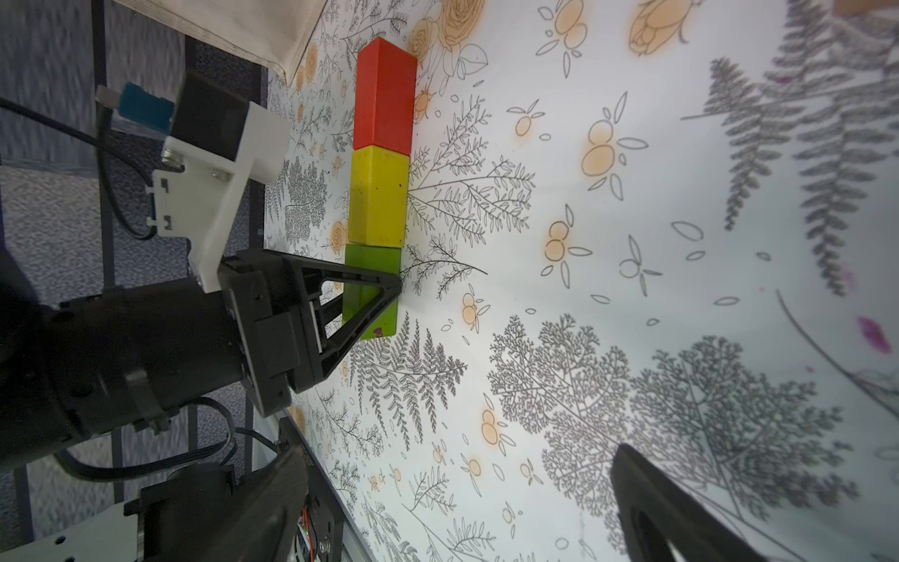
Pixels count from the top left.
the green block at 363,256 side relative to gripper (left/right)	left
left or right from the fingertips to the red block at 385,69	left
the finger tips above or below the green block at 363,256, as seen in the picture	below
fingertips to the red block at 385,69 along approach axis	6.7 inches
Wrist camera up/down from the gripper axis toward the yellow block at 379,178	up
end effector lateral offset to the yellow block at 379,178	2.0 inches to the left
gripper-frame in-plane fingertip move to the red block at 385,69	1.8 inches to the left, 4.4 inches up
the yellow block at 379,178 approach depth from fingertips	5.9 inches
